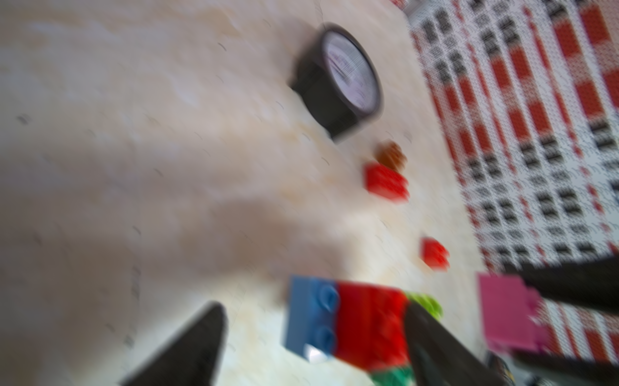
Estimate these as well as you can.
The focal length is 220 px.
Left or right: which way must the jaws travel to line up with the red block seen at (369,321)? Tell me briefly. I'm going with right.
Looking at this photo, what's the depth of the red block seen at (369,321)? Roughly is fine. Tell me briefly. Roughly 0.10 m.
